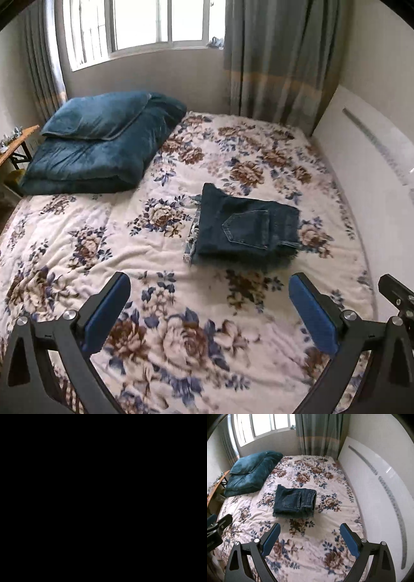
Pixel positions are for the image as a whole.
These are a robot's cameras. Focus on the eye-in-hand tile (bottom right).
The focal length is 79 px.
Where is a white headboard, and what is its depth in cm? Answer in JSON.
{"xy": [375, 491], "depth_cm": 46.0}
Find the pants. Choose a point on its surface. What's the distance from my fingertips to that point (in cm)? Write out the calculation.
Where the fingertips would meet: pixel (311, 523), depth ≈ 12.9 cm
Pants: pixel (295, 502), depth ≈ 44.4 cm
Ahead = object depth − fingertip depth = 44.4 − 12.9 = 31.5 cm
Right of the fingertips ≈ -8.9 cm
Down from the fingertips ≈ -3.3 cm
Total distance = √(ahead² + right² + down²) = √(31.5² + (-8.9)² + (-3.3)²) = 32.9 cm
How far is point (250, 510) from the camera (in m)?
0.562
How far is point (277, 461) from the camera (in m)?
0.989
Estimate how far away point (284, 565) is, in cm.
35.5
